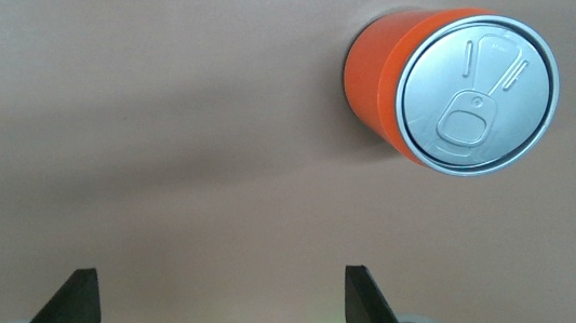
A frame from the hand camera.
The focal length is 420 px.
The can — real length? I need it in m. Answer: 0.243
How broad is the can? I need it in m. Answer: 0.171
